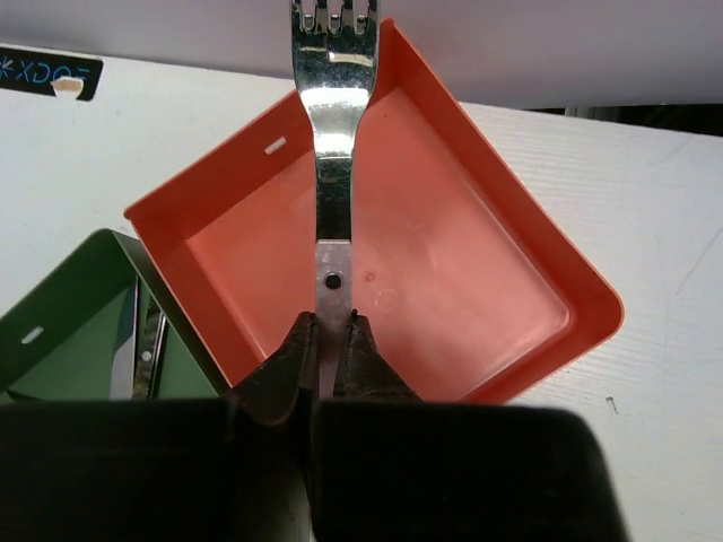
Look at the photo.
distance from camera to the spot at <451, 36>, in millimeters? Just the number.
250
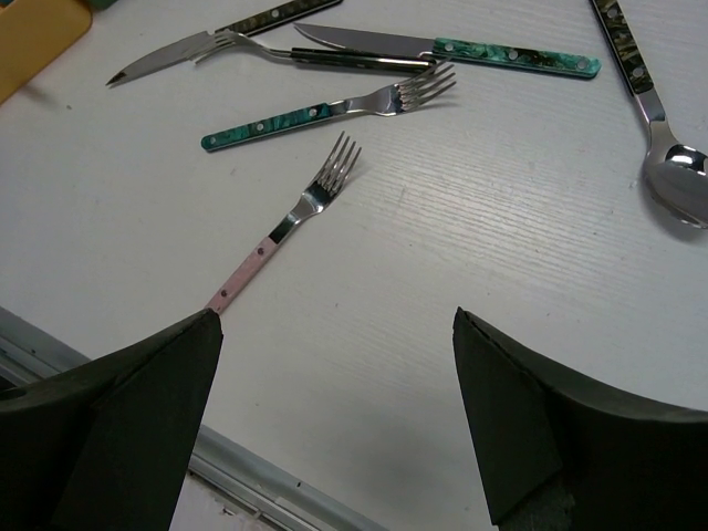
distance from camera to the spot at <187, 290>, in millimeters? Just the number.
367
